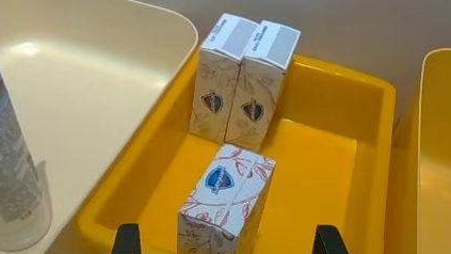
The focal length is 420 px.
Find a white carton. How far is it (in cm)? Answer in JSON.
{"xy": [268, 56], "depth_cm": 32.6}
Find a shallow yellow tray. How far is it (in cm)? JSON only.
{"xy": [326, 141], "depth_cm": 41.4}
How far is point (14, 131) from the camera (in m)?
0.269
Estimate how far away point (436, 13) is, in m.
0.326
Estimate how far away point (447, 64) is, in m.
0.337
